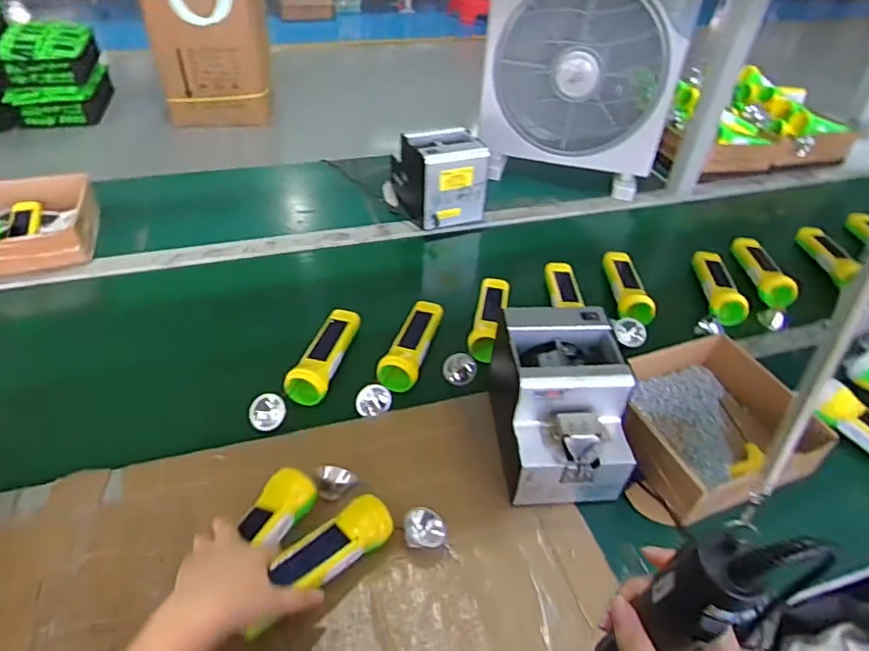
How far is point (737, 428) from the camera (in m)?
0.65
